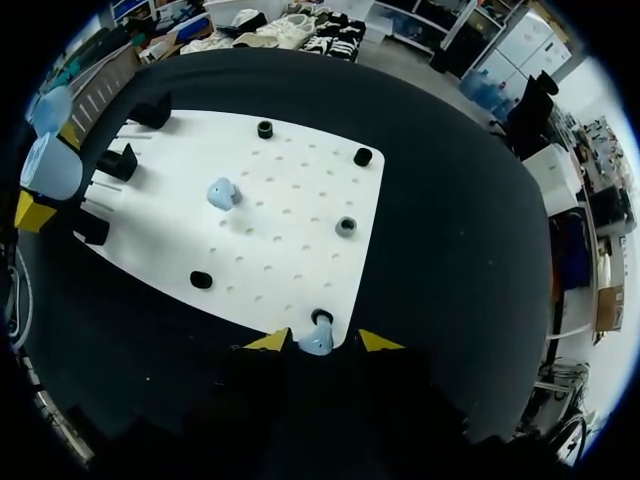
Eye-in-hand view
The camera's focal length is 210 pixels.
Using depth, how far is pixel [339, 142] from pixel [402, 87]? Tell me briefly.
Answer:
Measured in 3D, the distance from pixel [339, 142] to pixel [402, 87] is 7 inches.
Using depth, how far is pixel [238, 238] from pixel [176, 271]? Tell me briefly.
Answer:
Measured in 3D, the distance from pixel [238, 238] to pixel [176, 271] is 2 inches.
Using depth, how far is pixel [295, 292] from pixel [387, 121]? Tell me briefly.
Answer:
Measured in 3D, the distance from pixel [295, 292] to pixel [387, 121] is 7 inches.
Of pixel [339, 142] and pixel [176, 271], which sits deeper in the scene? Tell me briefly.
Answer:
Comparing pixel [176, 271] and pixel [339, 142], the more distant object is pixel [339, 142].
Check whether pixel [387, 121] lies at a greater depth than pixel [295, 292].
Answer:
yes
